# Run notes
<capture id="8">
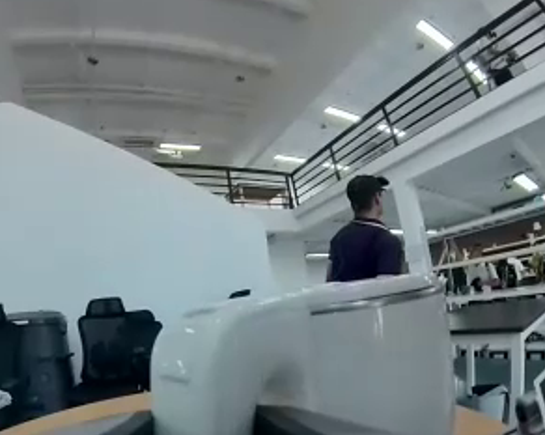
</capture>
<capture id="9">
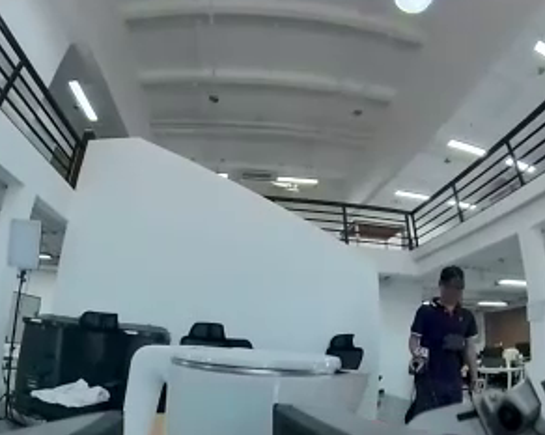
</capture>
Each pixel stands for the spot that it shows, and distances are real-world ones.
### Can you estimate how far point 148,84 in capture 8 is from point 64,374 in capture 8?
6.64 m.

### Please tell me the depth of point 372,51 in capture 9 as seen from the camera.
5.60 m.

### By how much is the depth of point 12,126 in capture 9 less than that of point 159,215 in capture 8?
1.10 m.

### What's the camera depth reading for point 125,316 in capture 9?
2.74 m.

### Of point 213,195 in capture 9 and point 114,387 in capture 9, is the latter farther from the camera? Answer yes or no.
No.

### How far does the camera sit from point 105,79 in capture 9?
4.19 m.

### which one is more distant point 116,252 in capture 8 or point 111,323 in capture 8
Point 116,252 in capture 8.

